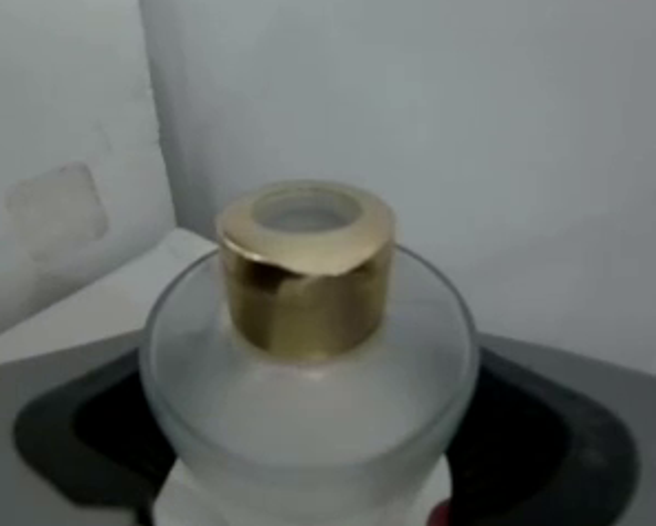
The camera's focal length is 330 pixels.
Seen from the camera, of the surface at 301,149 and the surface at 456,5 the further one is the surface at 301,149.
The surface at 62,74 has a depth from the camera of 14cm.
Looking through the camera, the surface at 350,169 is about 18cm away.
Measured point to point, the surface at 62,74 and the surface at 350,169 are 18cm apart.
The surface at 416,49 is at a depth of 12cm.
